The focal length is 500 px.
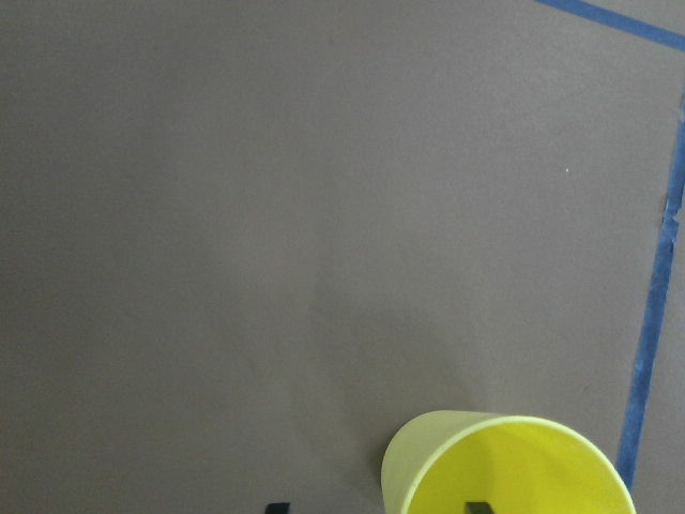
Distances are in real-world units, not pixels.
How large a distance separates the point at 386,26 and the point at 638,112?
0.469 ft

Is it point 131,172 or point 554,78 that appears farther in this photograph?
point 554,78

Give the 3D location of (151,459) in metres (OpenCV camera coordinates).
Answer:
(-0.086, 0.091, 0.224)

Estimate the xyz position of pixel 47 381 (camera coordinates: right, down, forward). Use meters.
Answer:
(-0.131, 0.055, 0.220)

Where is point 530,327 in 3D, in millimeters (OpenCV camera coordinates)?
(94, 34, 248)

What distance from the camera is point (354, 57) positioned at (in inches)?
9.93

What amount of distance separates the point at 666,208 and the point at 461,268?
0.119 m

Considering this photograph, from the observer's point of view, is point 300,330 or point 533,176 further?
point 533,176

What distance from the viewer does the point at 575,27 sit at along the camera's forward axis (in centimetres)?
26.8

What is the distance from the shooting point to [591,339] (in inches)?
9.90

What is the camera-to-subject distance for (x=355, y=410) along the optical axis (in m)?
0.236

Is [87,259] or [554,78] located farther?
[554,78]

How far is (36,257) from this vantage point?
224 mm

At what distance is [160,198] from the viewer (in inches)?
9.23

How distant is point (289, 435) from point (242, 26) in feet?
0.659

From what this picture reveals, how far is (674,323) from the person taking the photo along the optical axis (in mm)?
258

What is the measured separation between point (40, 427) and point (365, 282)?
0.161 m

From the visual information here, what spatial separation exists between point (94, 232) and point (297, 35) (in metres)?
0.137

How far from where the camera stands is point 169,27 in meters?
0.245

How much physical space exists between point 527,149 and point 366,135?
8.4cm

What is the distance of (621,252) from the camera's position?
10.16 inches
